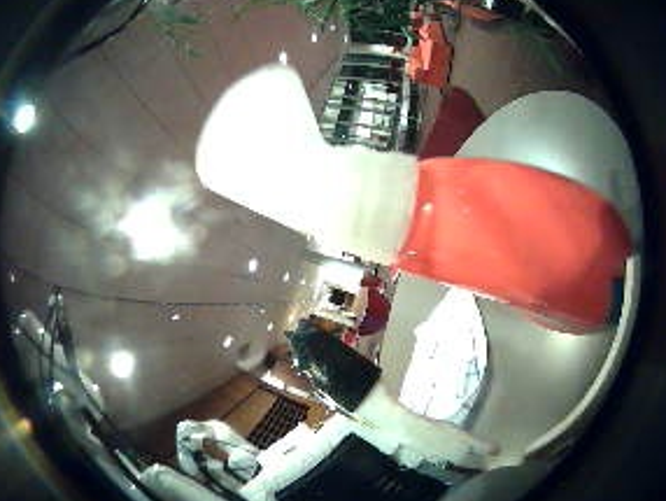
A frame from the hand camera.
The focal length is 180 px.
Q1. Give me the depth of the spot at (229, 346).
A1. Around 3.18 m.

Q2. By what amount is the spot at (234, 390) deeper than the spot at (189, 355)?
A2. It's 0.86 m deeper.

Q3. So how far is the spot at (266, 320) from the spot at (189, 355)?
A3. Around 2.41 m.

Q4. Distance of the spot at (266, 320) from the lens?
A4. It's 4.49 m away.

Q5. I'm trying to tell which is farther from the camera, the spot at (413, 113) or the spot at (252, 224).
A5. It's the spot at (413, 113).

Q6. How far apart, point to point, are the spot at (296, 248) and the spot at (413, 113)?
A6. That's roughly 5.52 m.

